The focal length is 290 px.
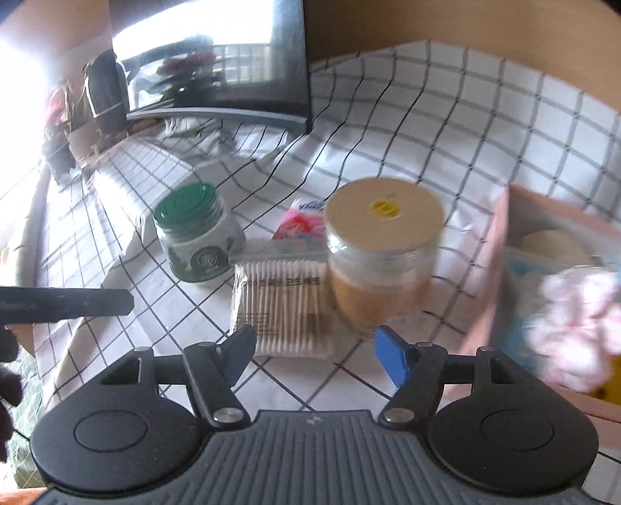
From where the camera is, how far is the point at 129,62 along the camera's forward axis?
48.9cm

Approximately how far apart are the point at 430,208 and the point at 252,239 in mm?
203

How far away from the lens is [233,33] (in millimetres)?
264

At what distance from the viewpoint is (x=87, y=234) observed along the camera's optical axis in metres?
0.397

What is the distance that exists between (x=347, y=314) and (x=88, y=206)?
23.56 inches

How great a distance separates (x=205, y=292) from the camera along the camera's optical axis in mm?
268

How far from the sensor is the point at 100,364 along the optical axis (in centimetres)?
22.0

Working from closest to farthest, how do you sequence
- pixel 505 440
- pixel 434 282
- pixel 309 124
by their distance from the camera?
pixel 505 440 → pixel 434 282 → pixel 309 124

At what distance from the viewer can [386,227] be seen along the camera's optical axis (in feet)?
0.507

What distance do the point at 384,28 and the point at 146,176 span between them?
41.7 cm

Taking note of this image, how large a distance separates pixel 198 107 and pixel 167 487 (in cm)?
51.5

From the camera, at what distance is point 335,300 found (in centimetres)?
20.5

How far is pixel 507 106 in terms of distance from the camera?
0.227 m

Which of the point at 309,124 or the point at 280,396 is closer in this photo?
the point at 280,396

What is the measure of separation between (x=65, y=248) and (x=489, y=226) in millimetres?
652

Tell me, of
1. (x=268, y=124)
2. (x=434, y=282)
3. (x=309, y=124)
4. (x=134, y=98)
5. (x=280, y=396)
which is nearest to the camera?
(x=280, y=396)

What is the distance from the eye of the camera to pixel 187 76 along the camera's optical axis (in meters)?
0.381

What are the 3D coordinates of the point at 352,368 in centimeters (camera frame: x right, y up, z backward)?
(2.8, -7.8, -19.9)

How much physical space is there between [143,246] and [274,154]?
0.219 meters

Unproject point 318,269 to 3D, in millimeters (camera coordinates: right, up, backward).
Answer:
(3, -6, -211)

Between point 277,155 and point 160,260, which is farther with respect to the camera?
point 277,155

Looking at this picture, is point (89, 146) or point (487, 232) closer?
point (487, 232)

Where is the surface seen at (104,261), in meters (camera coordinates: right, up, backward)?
(-0.298, 0.000, -0.334)
